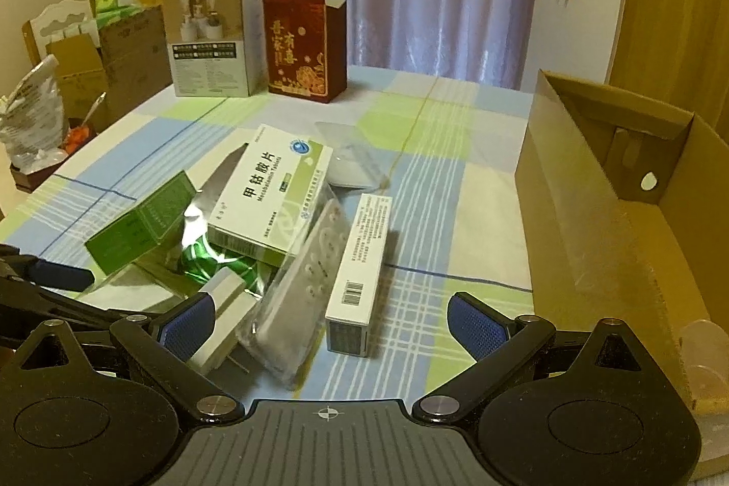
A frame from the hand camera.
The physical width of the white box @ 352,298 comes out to 2.6 cm.
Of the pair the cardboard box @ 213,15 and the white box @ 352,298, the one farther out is the cardboard box.
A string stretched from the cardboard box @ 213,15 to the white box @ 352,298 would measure 45.5 cm.
